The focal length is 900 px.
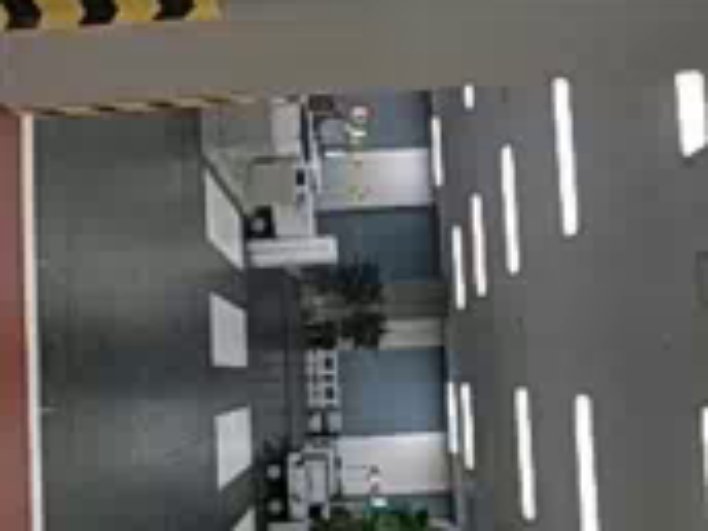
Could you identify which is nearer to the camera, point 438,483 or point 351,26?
point 351,26

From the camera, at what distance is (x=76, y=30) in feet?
7.429

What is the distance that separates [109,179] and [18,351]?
141.1cm

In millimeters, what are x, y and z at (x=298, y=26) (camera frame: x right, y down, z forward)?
(-146, -617, 2350)

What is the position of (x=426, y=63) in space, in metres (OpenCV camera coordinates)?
(0.211, -0.596, 2.698)

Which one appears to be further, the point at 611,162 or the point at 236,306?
the point at 236,306

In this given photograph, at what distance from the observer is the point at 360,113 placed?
36.750 feet

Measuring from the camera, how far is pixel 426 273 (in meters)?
11.380

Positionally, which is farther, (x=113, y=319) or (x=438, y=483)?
(x=438, y=483)

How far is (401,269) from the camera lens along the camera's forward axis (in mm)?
11402

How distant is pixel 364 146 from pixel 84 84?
897.2 centimetres

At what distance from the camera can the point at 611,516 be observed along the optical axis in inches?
229.91

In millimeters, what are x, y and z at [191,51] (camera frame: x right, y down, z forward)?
(-447, -584, 2467)

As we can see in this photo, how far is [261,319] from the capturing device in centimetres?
956.9

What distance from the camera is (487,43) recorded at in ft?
8.389

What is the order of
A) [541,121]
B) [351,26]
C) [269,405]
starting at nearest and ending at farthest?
[351,26], [541,121], [269,405]

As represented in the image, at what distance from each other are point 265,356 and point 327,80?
7108 mm

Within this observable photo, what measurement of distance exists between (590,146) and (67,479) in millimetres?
4121

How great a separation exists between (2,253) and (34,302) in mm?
333

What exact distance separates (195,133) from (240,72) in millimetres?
3945

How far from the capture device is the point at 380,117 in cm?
1147.2

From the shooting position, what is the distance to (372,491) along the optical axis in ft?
36.036

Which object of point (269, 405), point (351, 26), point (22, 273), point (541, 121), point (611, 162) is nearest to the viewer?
point (351, 26)
